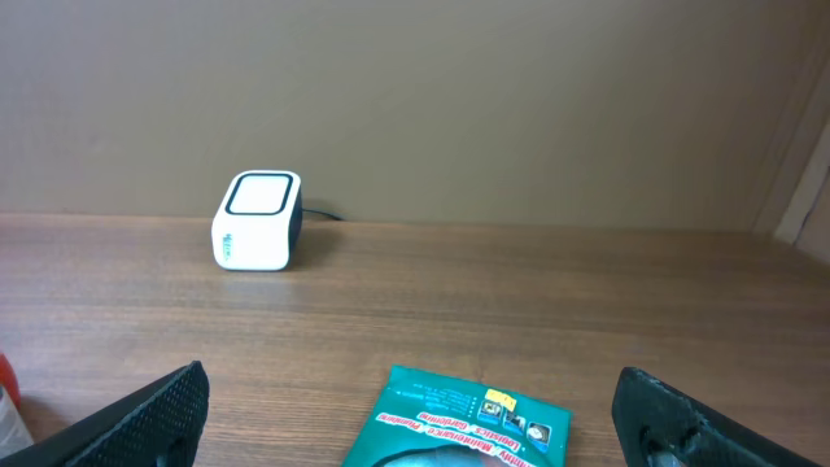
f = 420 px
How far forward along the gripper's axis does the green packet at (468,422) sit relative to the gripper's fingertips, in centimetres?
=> 13.1 centimetres.
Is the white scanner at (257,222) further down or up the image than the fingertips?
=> Up.
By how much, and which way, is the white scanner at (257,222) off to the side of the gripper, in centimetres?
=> Left 18.0 centimetres.
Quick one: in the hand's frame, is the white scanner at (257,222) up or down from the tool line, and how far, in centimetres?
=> Down 12.0 centimetres.
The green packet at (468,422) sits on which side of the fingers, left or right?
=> Right.
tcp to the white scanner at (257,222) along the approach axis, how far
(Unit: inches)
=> 14.7 inches.
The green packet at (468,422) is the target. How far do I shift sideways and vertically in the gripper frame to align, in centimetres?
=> Right 3.8 centimetres and down 16.1 centimetres.
